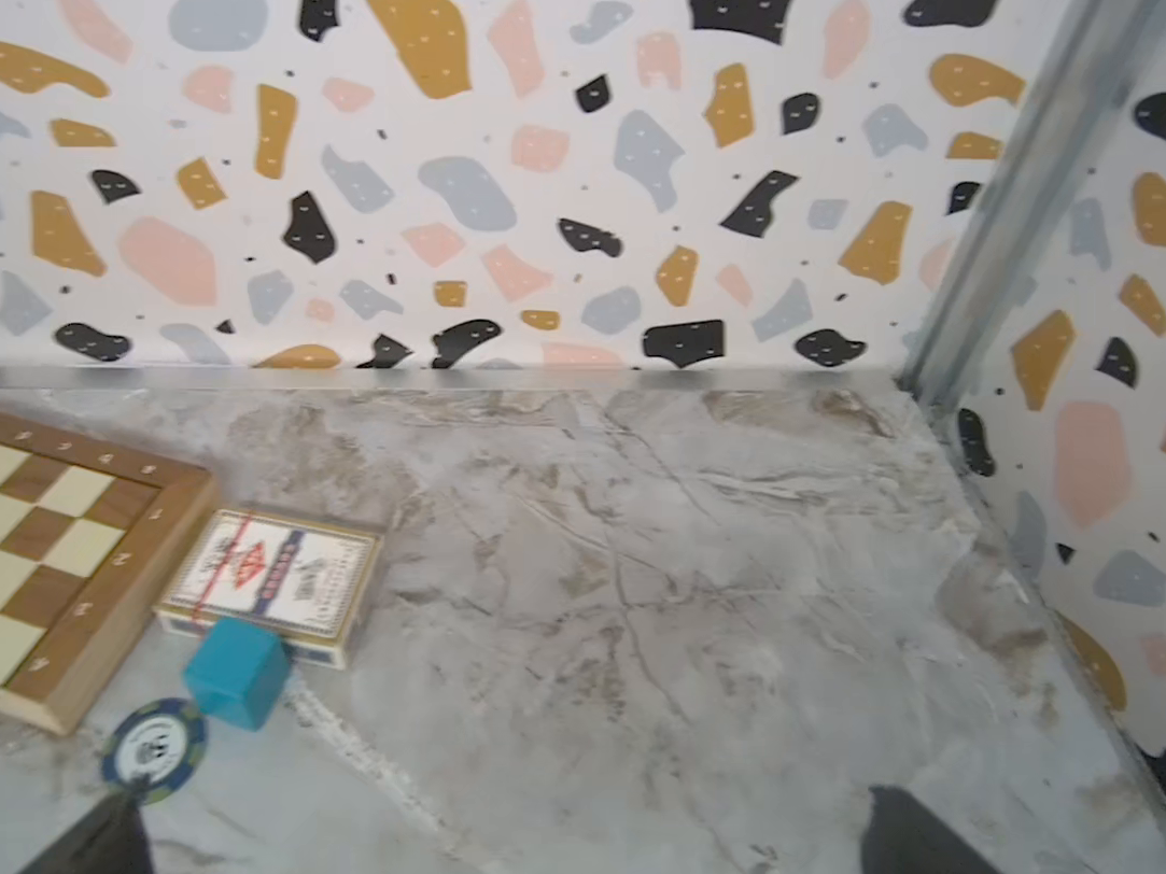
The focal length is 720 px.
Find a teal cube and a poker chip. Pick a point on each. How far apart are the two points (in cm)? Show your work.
Teal cube: pixel (239, 661), depth ≈ 29.9 cm
Poker chip: pixel (153, 751), depth ≈ 30.0 cm
Gap across the image ≈ 5.1 cm
Depth gap = 30.0 - 29.9 = 0.1 cm
Total distance = √(gap across the image² + depth gap²) = √(5.1² + 0.1²) = 5.1 cm
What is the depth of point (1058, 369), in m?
0.412
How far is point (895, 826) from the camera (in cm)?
8.5
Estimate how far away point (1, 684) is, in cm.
29.1
